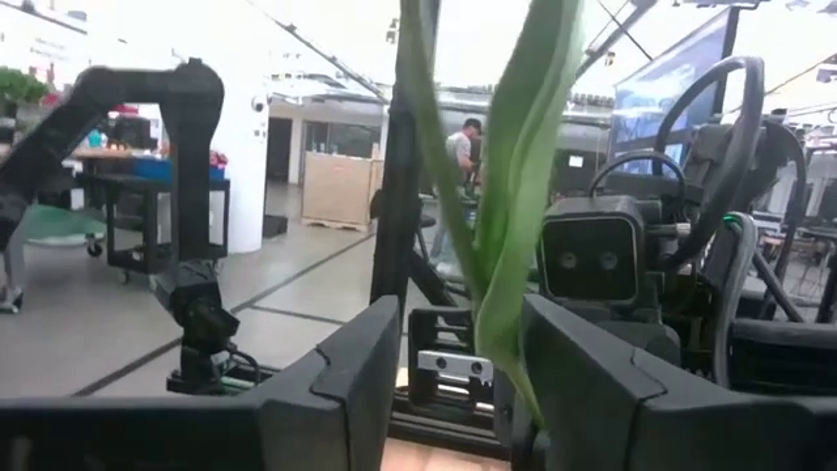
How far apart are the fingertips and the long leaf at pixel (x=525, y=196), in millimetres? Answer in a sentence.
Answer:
It's 35 mm.
